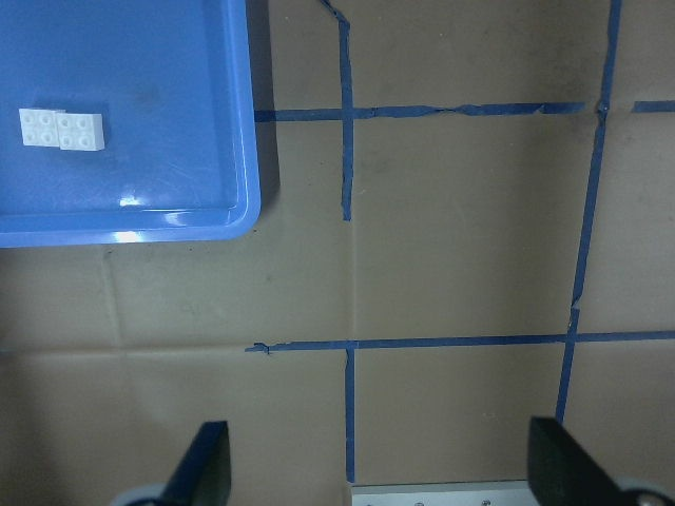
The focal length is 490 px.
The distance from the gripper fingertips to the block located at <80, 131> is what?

403 millimetres

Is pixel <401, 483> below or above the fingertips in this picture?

below

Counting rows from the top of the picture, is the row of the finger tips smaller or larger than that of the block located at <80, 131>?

larger

